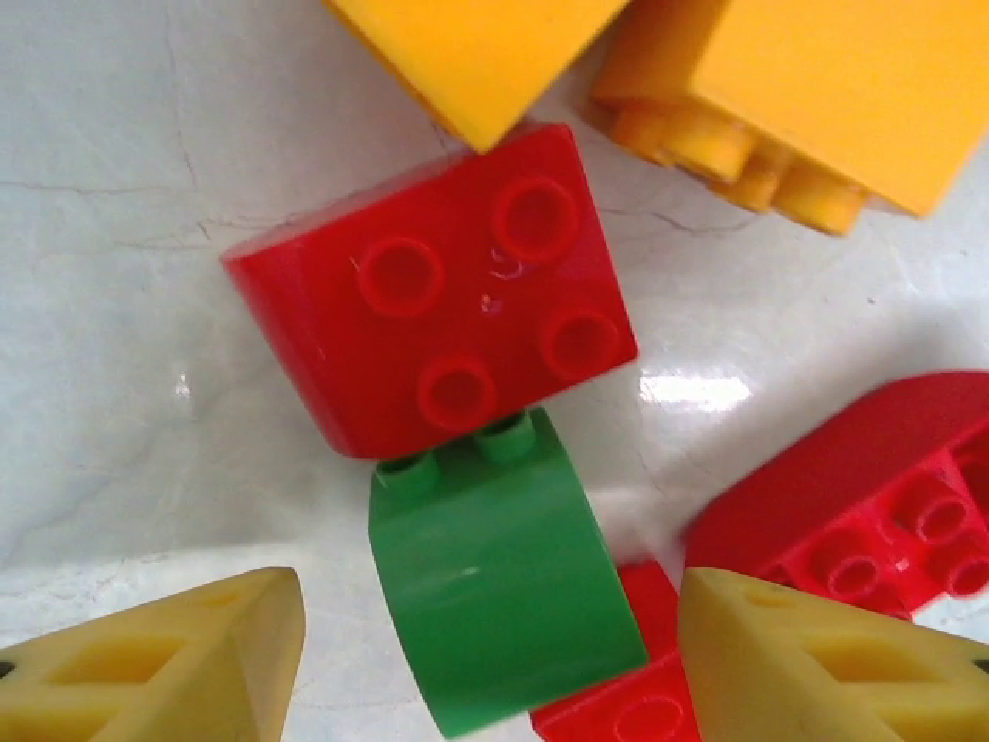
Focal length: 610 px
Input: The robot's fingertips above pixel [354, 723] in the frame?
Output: Yes.
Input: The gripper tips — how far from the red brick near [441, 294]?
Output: Right now, the red brick near [441, 294] is 5.0 centimetres from the gripper tips.
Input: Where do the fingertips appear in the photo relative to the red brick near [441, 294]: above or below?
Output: The fingertips appear below the red brick near [441, 294] in the photo.
